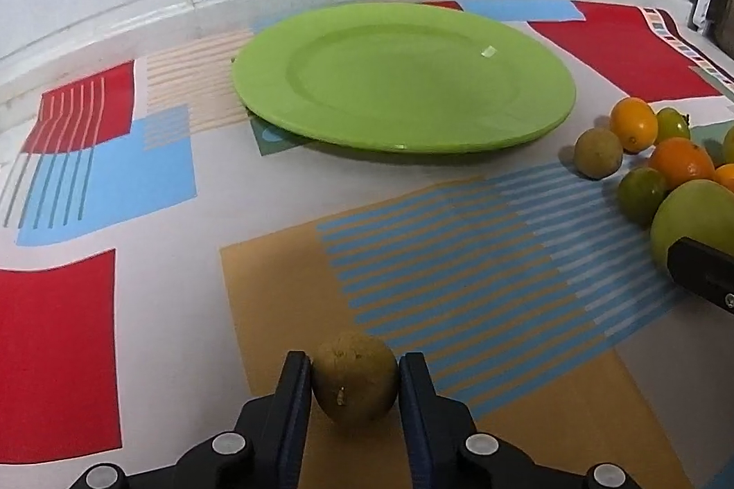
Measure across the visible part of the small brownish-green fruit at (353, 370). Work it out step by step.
True size ~ 2.8 cm
Edges: (348, 331), (361, 428)
Size in pixels = sqrt((361 - 348)**2 + (428 - 331)**2) = 98 px
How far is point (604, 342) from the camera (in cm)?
13.8
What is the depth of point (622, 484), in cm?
5.8
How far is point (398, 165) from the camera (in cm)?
20.3
